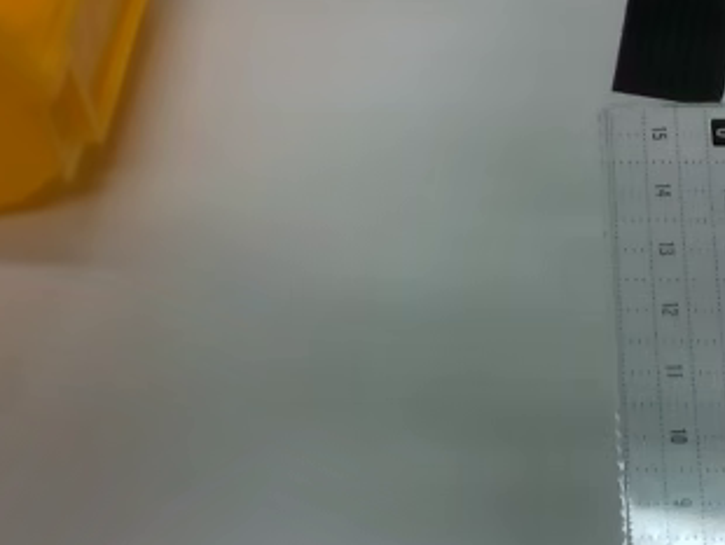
**Depth ordering question: the spot at (113, 192) in front of the spot at (157, 525) relative to the camera? Write 1 for yes and 0 for no.**
0

**Which one is closer to the lens, the spot at (515, 541) or the spot at (185, 188), in this image?**
The spot at (515, 541), I think.

**So how far is the spot at (113, 192) from the spot at (330, 209)? I need it in inches.**
Around 2.3 inches, point to point.

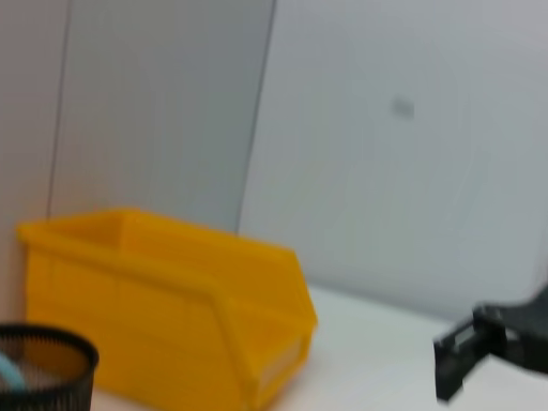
**Depth ordering question: the spot at (310, 66) in front of the pen holder at (10, 406) relative to the camera? Write 1 for yes and 0 for no.**
0

**Which one is closer to the lens, the trash can at (171, 309) or the spot at (349, 132), in this image?**
The trash can at (171, 309), I think.

**So how far is the trash can at (171, 309) from the pen holder at (10, 406)? I need it in inches.**
Around 7.0 inches, point to point.

